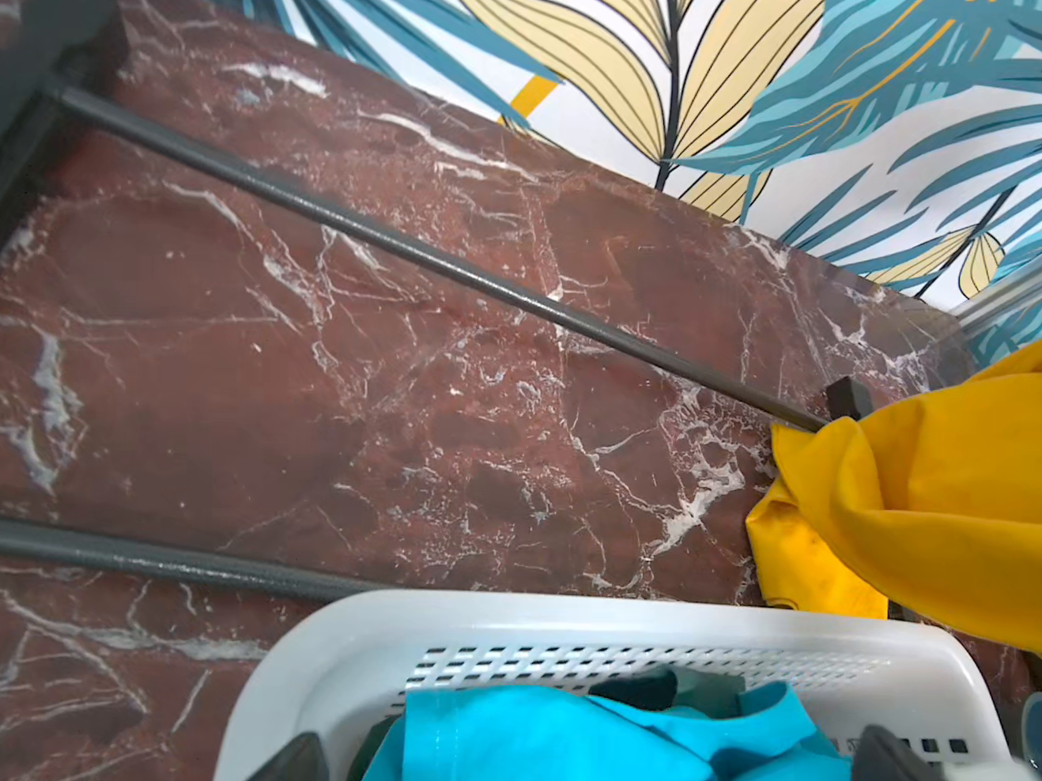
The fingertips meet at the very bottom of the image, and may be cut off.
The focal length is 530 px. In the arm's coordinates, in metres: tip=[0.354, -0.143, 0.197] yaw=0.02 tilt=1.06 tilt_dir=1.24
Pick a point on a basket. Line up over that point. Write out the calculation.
Basket: pixel (572, 625)
Where the gripper would land: (422, 751)
Offset right in the picture ≈ 0.037 m
Offset up in the picture ≈ 0.036 m
Picture right, in the arm's axes = (cos(yaw), sin(yaw)) = (cos(0.02), sin(0.02)) = (1.000, 0.020)
Picture up, in the arm's axes = (-sin(yaw), cos(yaw)) = (-0.020, 1.000)
Move = offset right × picture right + offset up × picture up = 0.037 × (1.000, 0.020) + 0.036 × (-0.020, 1.000) = (0.036, 0.037) m
New position = tip + move = (0.354, -0.143) + (0.036, 0.037) = (0.390, -0.106) m
Distance to move = √(0.036² + 0.037²) = 0.052 m
Lined up to begin with (within 0.02 m)? 0.052 ≥ 0.02, so no
